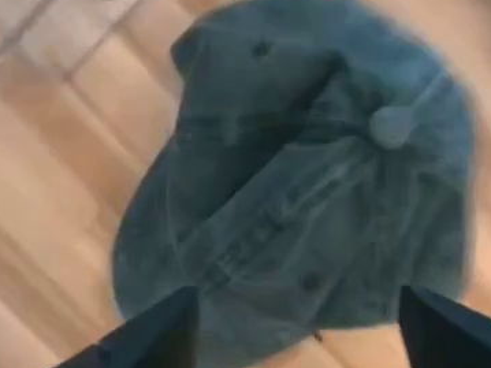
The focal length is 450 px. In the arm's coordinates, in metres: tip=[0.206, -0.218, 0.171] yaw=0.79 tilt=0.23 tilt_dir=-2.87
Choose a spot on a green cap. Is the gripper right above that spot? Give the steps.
Green cap: at (298, 185)
Spot straight below the gripper: (330, 225)
Error right in the image ≈ -0.013 m
Error up in the image ≈ 0.017 m
Image right, in the arm's axes = (cos(yaw), sin(yaw)) = (cos(0.79), sin(0.79)) = (0.704, 0.710)
Image up, in the arm's axes = (-sin(yaw), cos(yaw)) = (-0.710, 0.704)
Move = error right × image right + error up × image up = -0.013 × (0.704, 0.710) + 0.017 × (-0.710, 0.704) = (-0.021, 0.003) m
Target = tip + move = (0.206, -0.218) + (-0.021, 0.003) = (0.185, -0.215) m
Length of the move = √((-0.021)² + 0.003²) = 0.021 m
Lined up (within 0.02 m)? 0.021 ≥ 0.02, so no
